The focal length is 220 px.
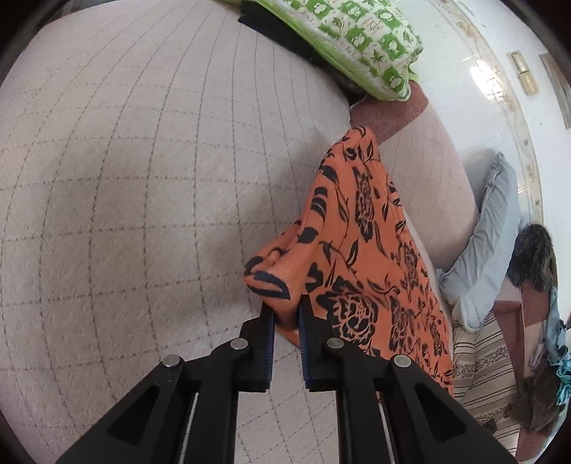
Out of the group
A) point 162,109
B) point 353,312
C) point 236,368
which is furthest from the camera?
point 353,312

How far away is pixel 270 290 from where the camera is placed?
104 mm

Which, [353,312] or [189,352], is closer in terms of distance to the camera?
[189,352]

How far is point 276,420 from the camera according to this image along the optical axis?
118mm

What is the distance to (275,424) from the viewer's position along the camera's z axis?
0.383 feet

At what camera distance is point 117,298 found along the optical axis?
88mm

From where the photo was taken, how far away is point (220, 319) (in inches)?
4.82

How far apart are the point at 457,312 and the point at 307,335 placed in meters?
0.68

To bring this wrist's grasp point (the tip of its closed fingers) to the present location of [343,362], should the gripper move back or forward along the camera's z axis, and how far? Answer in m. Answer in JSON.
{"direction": "back", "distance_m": 0.067}

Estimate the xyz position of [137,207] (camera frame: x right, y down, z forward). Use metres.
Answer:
(-0.088, -0.022, 0.109)

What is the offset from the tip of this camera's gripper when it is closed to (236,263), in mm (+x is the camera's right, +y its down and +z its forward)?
(-32, -23, 11)

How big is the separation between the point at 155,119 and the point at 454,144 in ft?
2.98

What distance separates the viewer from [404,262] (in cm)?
30.9

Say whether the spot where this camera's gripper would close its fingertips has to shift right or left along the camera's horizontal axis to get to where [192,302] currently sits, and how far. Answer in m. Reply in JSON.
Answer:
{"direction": "left", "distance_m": 0.053}

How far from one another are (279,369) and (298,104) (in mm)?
323

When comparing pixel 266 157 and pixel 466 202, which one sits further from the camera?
pixel 466 202

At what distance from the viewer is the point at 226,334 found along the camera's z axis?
12.1 centimetres

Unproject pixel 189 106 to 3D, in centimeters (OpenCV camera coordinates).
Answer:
(-8.5, -12.3, 15.1)

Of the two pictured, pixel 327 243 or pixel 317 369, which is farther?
pixel 327 243

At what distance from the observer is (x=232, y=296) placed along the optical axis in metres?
0.13

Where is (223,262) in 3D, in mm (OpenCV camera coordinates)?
(-40, 11, 136)

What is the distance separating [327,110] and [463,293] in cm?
60.3

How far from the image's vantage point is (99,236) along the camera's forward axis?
0.09 meters

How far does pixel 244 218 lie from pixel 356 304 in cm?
12.6

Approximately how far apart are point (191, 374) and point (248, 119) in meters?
0.22

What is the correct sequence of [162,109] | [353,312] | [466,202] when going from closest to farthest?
[162,109] → [353,312] → [466,202]

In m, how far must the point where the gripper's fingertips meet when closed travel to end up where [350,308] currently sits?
0.08
